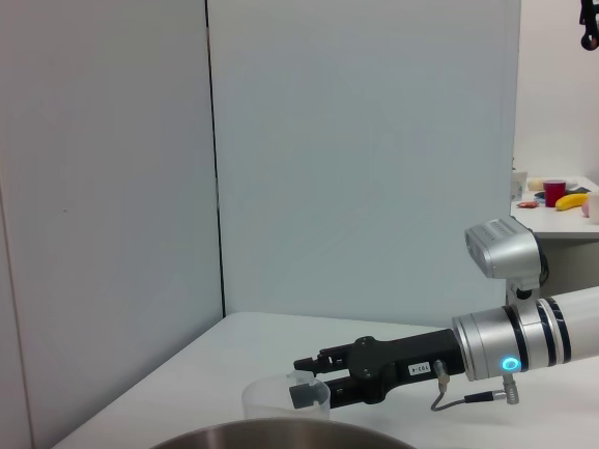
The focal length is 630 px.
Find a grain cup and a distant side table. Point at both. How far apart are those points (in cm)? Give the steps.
Grain cup: pixel (278, 399), depth ~ 52.2 cm
Distant side table: pixel (567, 213), depth ~ 188.2 cm
Difference in the image plane ~ 86.9 cm
Depth difference = 188.2 - 52.2 = 136.0 cm
Straight-line distance = sqrt(difference in the image plane**2 + depth difference**2) = sqrt(86.9**2 + 136.0**2) = 161.4 cm
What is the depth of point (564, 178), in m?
2.421
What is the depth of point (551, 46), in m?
2.329
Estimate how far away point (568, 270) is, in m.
1.742
